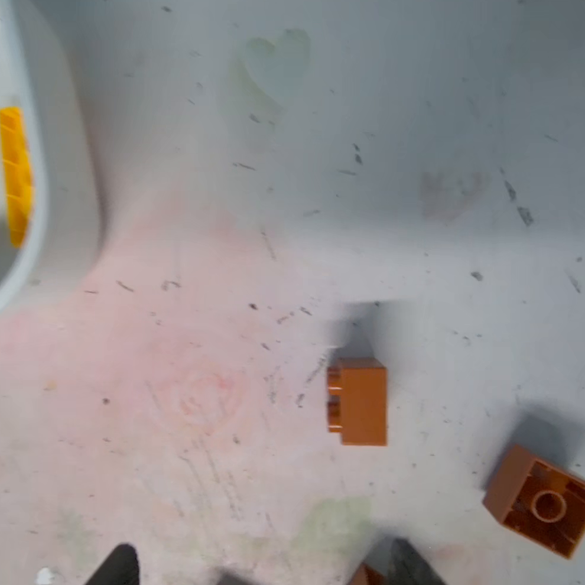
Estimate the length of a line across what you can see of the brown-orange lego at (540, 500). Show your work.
True size ≈ 3.2 cm
Opposite edges: (522, 535), (558, 468)
Size in pixels = √((558 − 522)² + (535 − 468)²) = 76 px
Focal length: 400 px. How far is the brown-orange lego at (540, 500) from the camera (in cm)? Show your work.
Depth = focal length × true size ÷ size in pixels = 400 × 3.2 ÷ 76 = 16.8 cm
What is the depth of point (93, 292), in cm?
21.7
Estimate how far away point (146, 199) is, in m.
0.209
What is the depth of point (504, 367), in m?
0.192
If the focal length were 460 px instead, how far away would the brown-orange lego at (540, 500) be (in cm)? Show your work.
Depth = focal length × true size ÷ size in pixels = 460 × 3.2 ÷ 76 = 19.4 cm
